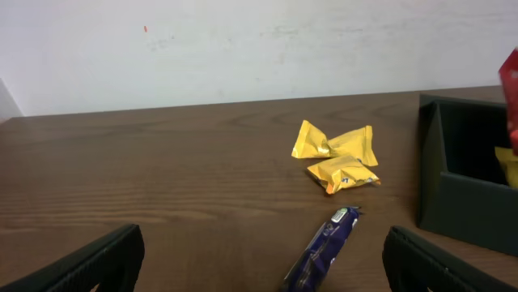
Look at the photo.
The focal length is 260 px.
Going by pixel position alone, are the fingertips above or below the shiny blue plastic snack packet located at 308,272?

Above.

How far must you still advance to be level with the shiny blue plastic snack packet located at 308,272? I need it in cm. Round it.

8 centimetres.

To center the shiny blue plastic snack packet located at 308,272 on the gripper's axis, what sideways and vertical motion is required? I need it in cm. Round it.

4 centimetres right, 12 centimetres down.

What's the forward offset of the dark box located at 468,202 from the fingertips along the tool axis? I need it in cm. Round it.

12 centimetres.

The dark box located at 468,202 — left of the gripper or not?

No.

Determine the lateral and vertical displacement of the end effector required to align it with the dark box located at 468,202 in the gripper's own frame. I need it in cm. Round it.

19 centimetres right, 8 centimetres down.

